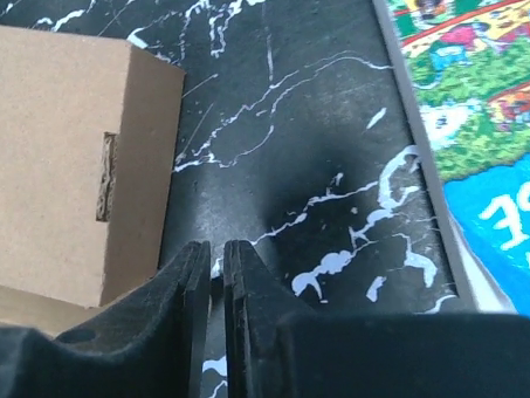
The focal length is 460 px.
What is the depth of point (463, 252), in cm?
15.3
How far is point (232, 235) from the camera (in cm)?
20.1
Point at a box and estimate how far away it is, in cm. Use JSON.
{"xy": [19, 145], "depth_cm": 16.0}
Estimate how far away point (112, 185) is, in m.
0.156
